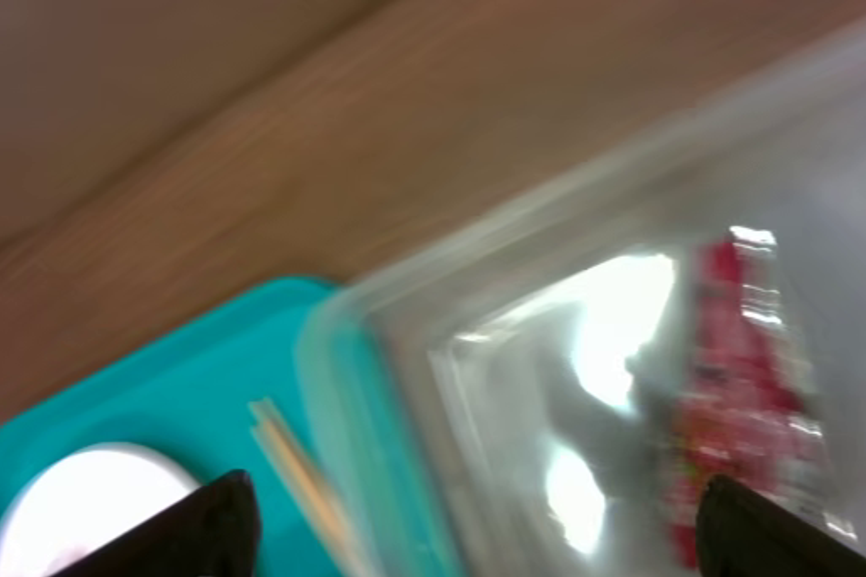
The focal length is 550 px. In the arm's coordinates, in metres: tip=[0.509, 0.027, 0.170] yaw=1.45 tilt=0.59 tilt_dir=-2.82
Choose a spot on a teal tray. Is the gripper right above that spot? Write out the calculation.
Teal tray: at (166, 399)
Going straight down, the gripper lands at: (577, 412)
Gap right in the picture: about -0.246 m
Gap up in the picture: about -0.001 m
Picture right, in the arm's axes = (cos(yaw), sin(yaw)) = (cos(1.45), sin(1.45)) = (0.121, 0.993)
Picture up, in the arm's axes = (-sin(yaw), cos(yaw)) = (-0.993, 0.121)
Move = gap right * picture right + gap up * picture up = -0.246 * (0.121, 0.993) + (-0.001) * (-0.993, 0.121) = (-0.029, -0.244) m
Goal = tip + move = (0.509, 0.027) + (-0.029, -0.244) = (0.480, -0.217) m
Length of the move = sqrt((-0.029)^2 + (-0.244)^2) = 0.246 m
Lined up (within 0.02 m)? 0.246 >= 0.02, so no
